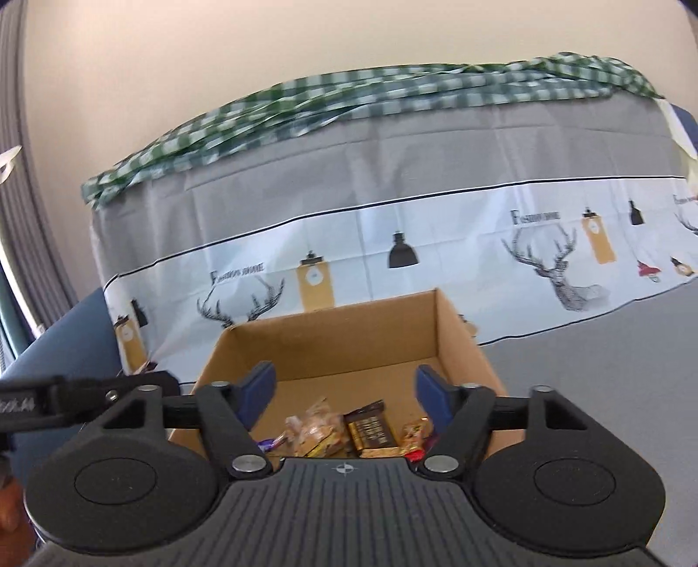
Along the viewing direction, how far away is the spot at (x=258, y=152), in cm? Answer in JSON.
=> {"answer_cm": 57.0}
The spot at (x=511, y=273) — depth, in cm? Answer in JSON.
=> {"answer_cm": 55.6}
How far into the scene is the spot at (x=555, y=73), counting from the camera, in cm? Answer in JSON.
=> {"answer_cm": 53.3}
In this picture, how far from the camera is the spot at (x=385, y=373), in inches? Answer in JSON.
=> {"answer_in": 16.5}
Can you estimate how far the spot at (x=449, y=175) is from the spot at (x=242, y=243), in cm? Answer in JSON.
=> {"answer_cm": 41.7}
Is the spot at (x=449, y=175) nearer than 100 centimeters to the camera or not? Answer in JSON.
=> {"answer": true}
